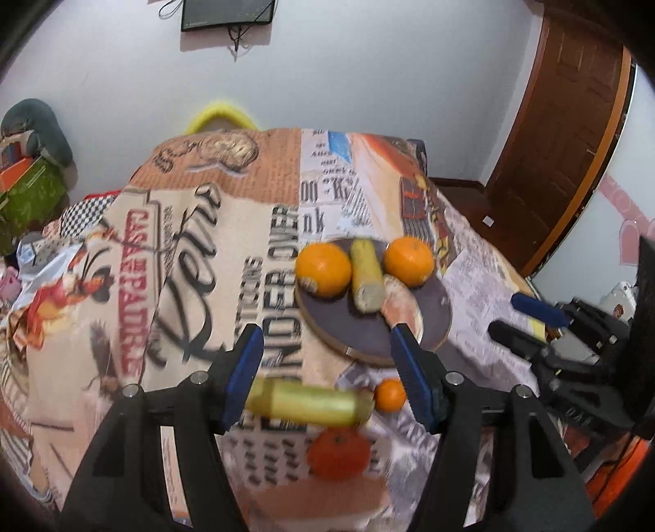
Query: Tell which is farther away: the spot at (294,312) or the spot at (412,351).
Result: spot at (294,312)
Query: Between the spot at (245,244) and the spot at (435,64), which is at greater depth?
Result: spot at (435,64)
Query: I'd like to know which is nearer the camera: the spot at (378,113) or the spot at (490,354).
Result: spot at (490,354)
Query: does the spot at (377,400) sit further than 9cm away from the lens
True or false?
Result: true
